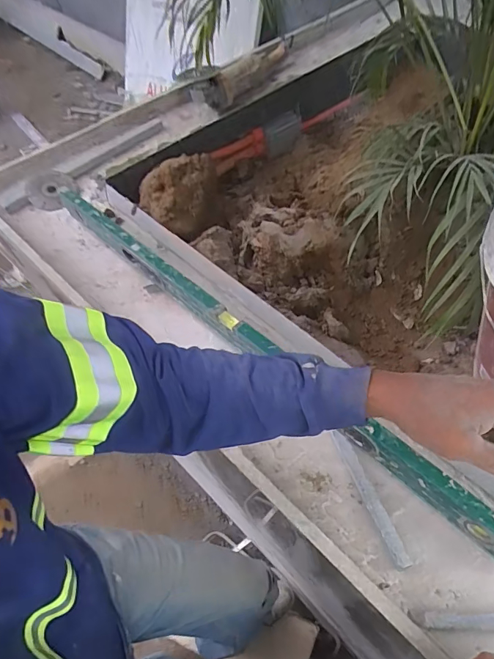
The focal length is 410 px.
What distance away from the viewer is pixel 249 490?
1.412 metres

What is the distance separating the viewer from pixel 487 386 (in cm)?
30.9

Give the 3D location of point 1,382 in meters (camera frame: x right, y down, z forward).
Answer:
(-0.156, 0.038, 0.286)

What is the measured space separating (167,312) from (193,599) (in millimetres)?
480

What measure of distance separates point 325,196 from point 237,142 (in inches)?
11.22

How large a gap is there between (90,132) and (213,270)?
1.771ft

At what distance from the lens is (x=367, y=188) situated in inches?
29.97

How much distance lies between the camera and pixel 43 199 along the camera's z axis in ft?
3.106

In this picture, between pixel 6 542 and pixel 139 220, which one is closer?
pixel 6 542

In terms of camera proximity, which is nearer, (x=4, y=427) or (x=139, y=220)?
(x=4, y=427)

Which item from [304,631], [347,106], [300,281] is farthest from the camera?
[347,106]

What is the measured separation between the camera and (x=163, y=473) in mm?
1525

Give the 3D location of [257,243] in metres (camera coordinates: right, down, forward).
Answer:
(0.026, -0.150, 0.808)

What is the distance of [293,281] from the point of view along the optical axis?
856 mm

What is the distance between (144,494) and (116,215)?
3.347 feet

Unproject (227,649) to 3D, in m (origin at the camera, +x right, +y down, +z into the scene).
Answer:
(-0.048, 0.744, 0.853)

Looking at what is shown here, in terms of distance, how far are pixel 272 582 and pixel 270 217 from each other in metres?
0.682

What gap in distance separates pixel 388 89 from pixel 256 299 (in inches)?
32.08

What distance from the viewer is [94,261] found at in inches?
34.02

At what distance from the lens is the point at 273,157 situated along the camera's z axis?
1212mm

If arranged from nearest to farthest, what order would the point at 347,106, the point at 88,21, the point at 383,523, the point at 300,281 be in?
1. the point at 383,523
2. the point at 300,281
3. the point at 347,106
4. the point at 88,21

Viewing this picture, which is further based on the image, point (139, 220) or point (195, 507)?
point (195, 507)

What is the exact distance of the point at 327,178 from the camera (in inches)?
42.78
